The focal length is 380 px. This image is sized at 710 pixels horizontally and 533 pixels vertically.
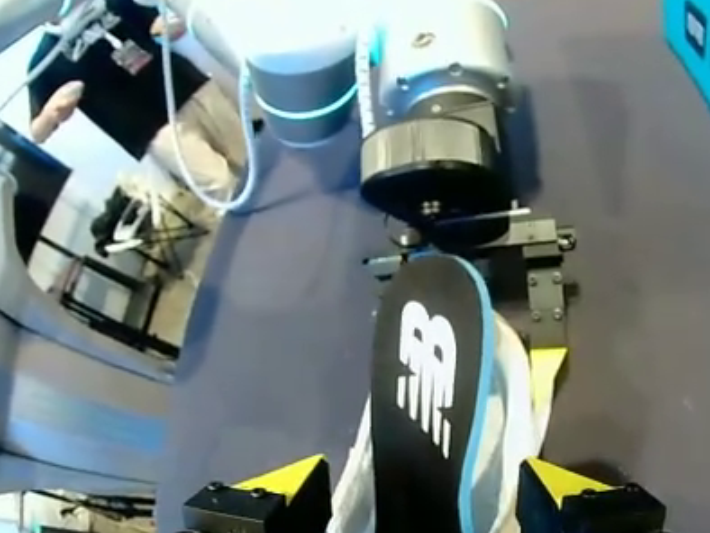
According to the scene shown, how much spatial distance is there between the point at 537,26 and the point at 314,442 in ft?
1.939

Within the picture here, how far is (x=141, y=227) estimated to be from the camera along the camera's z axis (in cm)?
200.5

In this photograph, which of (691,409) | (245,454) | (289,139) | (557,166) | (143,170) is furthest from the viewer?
(143,170)

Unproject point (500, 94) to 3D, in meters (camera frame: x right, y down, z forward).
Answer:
(0.087, -0.115, 0.216)

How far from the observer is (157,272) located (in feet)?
8.032

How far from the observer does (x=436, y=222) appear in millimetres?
207

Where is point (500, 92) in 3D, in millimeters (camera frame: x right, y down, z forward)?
(87, -116, 215)

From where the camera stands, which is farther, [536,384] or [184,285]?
[184,285]

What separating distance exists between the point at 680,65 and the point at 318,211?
1.531 ft

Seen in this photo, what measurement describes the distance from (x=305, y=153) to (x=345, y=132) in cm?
6.4

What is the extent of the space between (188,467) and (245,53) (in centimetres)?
42.1

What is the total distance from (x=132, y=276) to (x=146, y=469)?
7.217 ft

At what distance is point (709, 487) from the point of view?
0.122 metres

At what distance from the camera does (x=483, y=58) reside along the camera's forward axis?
20.3 centimetres

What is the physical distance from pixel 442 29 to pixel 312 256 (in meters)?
0.257

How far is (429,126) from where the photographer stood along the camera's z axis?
16.1cm

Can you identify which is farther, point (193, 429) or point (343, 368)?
point (193, 429)

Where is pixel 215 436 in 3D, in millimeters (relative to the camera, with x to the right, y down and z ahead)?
(-158, 174, 361)

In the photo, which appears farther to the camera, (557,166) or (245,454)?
(245,454)

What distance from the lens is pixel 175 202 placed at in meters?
2.414

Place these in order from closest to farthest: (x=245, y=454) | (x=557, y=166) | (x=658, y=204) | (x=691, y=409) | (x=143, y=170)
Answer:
(x=691, y=409) → (x=658, y=204) → (x=557, y=166) → (x=245, y=454) → (x=143, y=170)

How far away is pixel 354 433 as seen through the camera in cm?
27.7

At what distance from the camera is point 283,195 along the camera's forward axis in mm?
492
